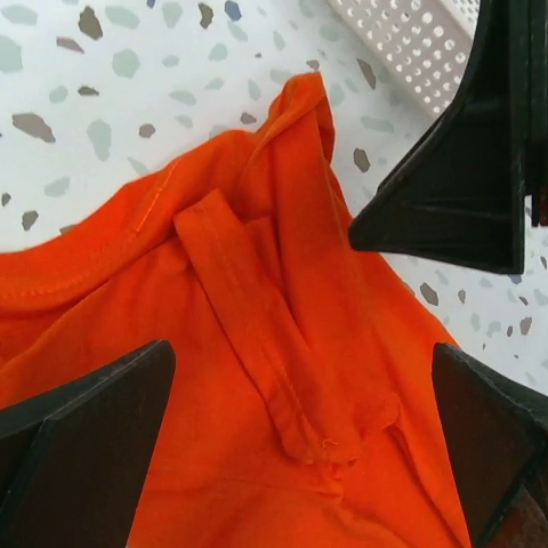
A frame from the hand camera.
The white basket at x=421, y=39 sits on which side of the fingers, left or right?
right
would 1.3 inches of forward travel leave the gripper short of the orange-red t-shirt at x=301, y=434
No.
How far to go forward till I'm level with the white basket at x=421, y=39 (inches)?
10.0
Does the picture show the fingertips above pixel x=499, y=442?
Yes.
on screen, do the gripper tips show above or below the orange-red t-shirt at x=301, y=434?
Above.
